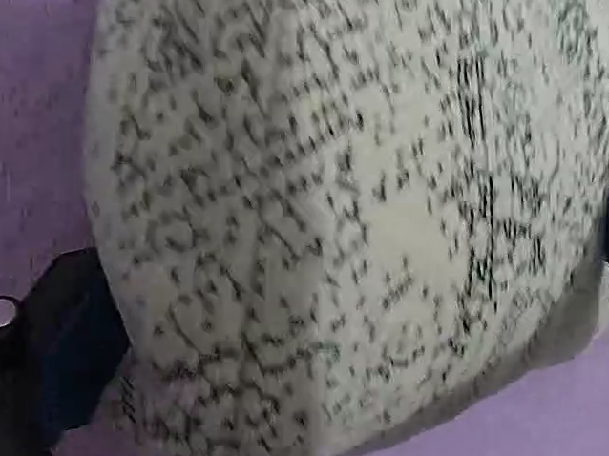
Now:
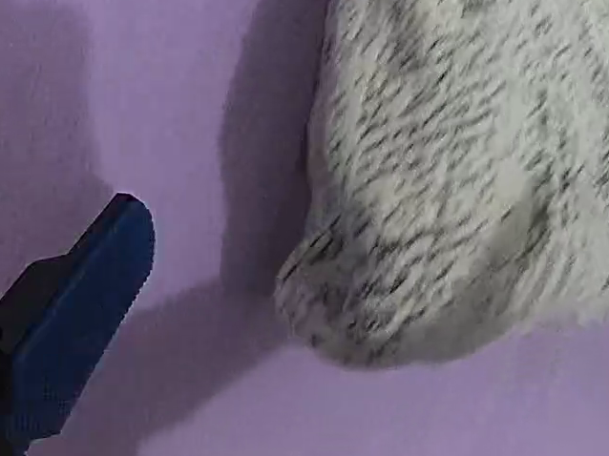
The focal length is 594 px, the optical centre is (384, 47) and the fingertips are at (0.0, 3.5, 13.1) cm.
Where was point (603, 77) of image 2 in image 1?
[578, 16]
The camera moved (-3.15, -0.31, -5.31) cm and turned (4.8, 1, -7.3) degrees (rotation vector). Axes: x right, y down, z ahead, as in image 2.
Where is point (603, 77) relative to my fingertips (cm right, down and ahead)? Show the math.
Match in image 1: (578, 16)
Lens distortion: too large to triangulate
Estimated depth ≈ 19.1 cm
Right of the camera ≈ 7.4 cm
Down from the camera ≈ 1.0 cm
Offset = (right, down, depth) - fingertips = (7.4, 1.0, 19.1) - (0.0, 3.5, 13.1) = (7.4, -2.5, 6.0) cm
Between the fingers? no
